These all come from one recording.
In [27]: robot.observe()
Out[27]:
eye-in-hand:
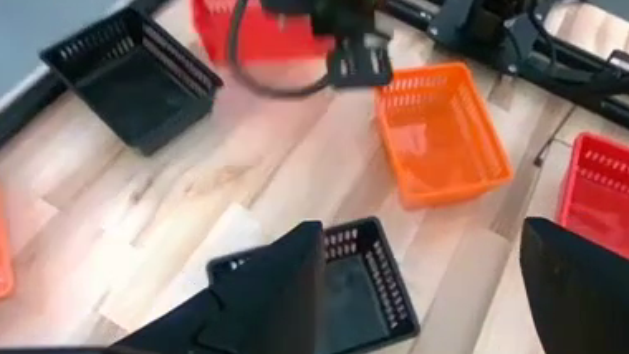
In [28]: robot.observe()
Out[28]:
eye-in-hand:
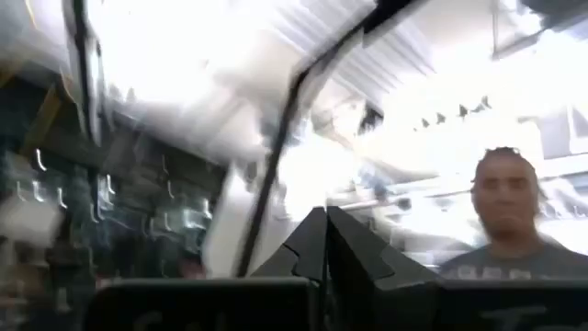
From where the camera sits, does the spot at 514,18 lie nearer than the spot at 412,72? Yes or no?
Yes
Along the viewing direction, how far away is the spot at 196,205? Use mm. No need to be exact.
Close to 3238 mm.
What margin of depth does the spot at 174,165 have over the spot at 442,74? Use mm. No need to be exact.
About 1260 mm further away.
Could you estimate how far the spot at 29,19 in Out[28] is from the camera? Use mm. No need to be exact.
About 2071 mm.
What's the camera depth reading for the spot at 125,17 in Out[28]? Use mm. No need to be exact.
Close to 1902 mm.
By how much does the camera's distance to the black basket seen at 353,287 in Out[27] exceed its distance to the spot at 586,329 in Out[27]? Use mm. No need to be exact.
The black basket seen at 353,287 in Out[27] sits 438 mm further back.
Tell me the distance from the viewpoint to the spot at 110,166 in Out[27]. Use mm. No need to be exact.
It's roughly 568 mm from the lens.
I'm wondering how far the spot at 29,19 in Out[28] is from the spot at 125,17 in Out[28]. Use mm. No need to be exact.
Roughly 786 mm.
